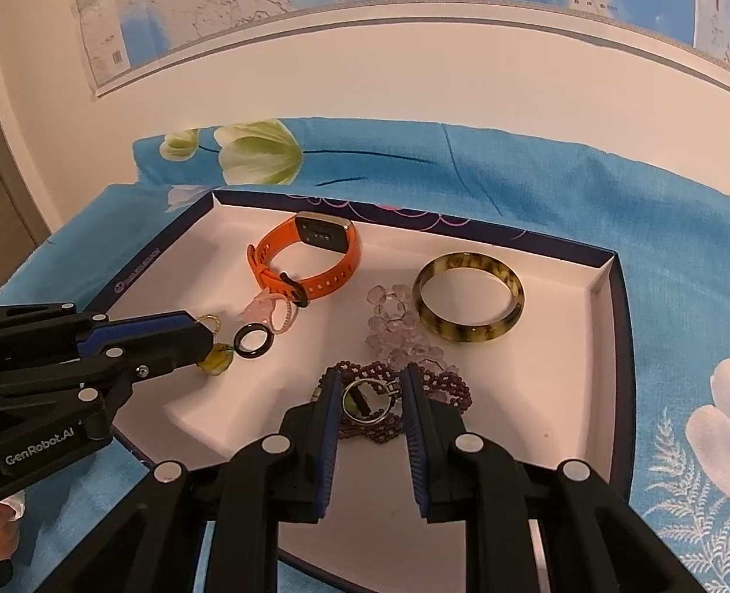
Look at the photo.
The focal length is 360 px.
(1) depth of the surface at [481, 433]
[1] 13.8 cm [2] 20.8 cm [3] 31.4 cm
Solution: [1]
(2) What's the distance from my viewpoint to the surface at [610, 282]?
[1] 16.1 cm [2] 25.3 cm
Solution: [1]
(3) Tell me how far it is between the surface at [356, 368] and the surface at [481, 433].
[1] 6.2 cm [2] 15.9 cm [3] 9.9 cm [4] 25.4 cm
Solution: [1]
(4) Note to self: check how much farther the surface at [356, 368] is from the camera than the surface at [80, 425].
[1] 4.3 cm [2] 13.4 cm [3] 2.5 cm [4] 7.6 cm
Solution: [4]
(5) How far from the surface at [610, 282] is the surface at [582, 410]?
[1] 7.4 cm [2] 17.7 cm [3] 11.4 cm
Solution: [1]
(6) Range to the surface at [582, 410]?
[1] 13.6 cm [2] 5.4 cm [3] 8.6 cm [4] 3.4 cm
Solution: [1]
